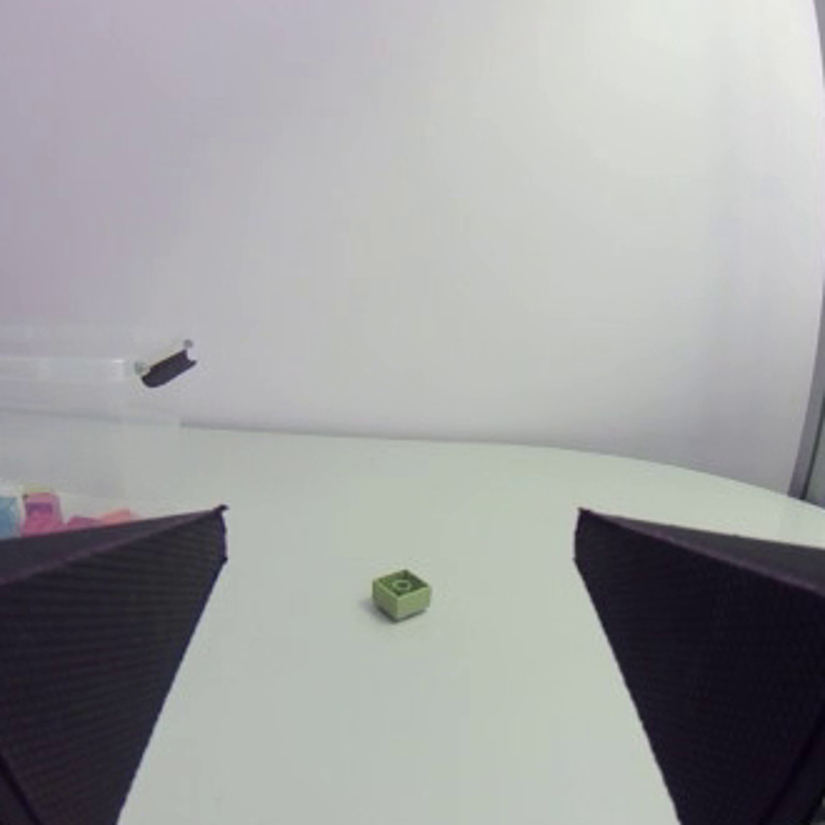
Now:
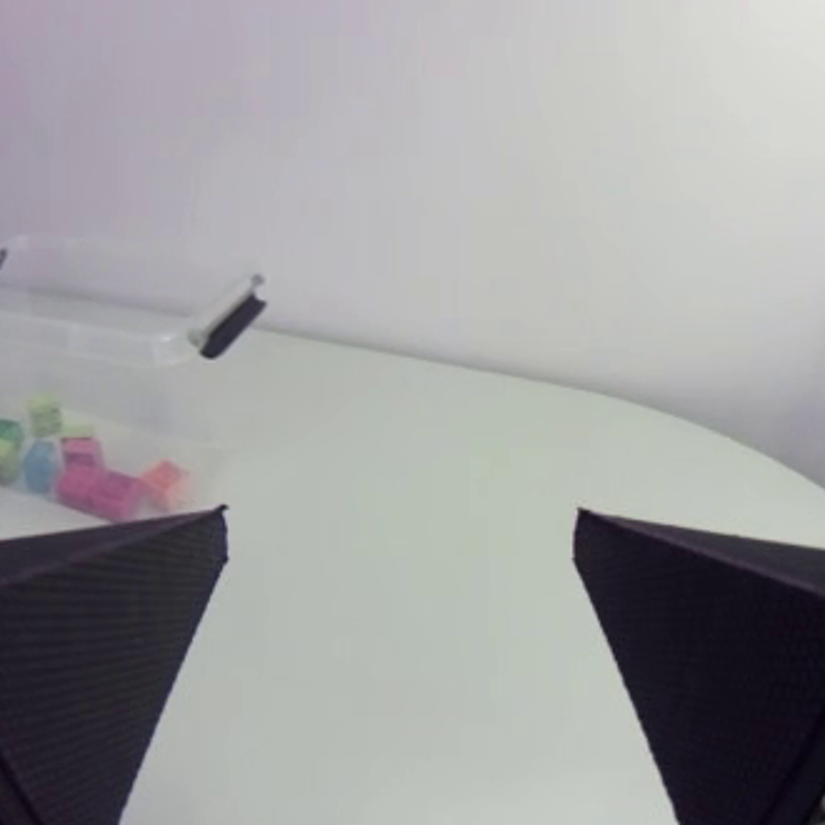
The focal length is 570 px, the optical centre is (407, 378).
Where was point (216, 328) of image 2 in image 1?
[157, 364]
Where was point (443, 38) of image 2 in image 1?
[330, 149]
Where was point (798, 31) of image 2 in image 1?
[633, 88]
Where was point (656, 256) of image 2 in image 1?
[538, 309]
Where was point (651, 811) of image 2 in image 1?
[607, 732]
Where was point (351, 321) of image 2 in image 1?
[276, 409]
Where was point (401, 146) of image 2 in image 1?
[303, 246]
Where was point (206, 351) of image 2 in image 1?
[149, 379]
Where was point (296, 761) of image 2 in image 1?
[245, 719]
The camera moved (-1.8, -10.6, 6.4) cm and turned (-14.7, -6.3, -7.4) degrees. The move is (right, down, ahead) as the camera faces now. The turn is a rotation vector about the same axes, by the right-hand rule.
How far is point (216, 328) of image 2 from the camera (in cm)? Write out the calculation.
In image 1: (157, 364)
Lens distortion: too large to triangulate
Depth by eye ≈ 34.8 cm
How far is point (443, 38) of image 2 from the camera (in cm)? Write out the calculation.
In image 1: (330, 149)
Lens distortion: too large to triangulate
Depth by eye ≈ 55.1 cm
